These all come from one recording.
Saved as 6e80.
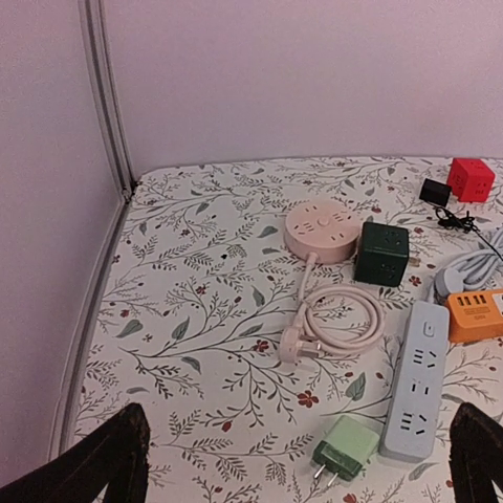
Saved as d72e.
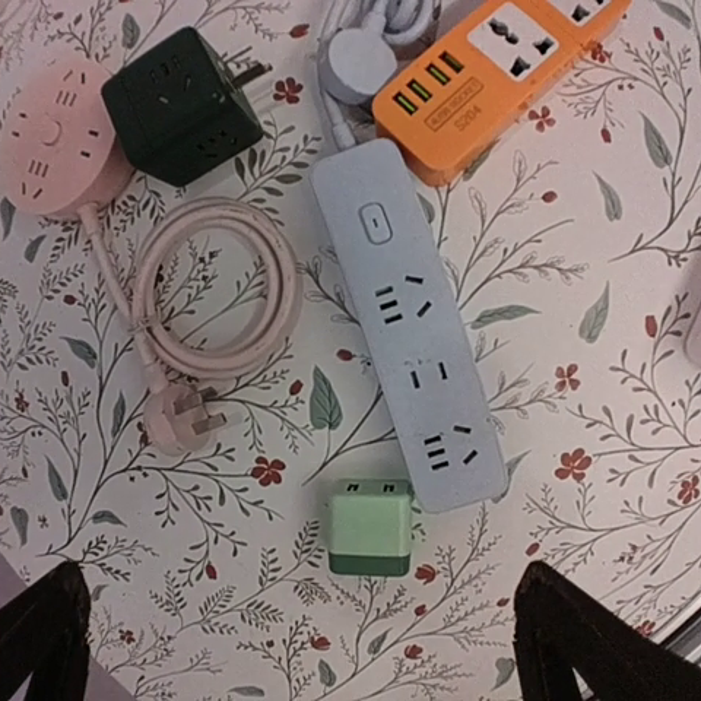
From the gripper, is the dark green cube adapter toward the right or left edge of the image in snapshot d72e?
left
